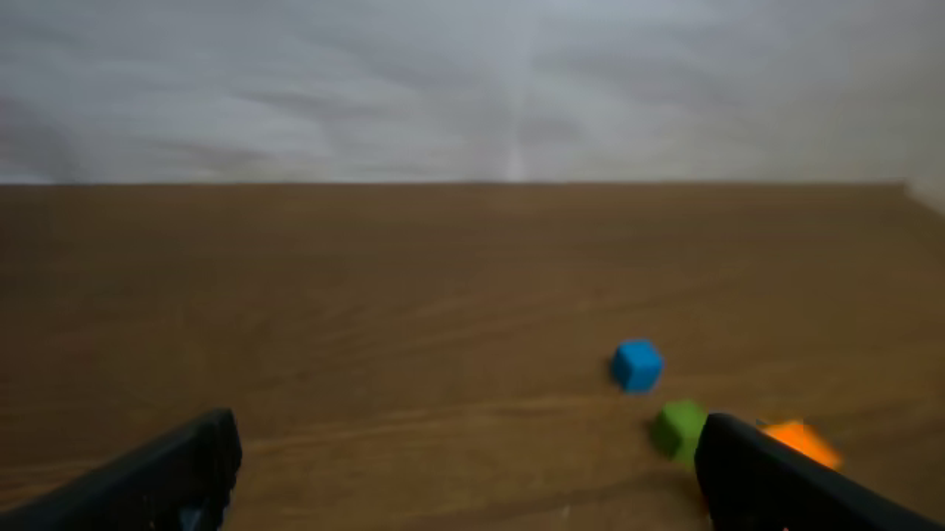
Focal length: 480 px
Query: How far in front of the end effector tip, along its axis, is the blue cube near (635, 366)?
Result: Close to 0.218m.
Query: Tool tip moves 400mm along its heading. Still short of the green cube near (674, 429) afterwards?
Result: No
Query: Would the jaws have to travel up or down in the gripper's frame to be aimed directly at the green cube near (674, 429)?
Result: Shift down.
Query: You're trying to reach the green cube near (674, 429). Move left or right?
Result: Hmm, right.
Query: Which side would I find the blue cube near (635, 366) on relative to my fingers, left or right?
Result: Right.
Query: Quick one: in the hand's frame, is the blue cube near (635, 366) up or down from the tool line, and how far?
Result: Move the gripper 0.150m down.
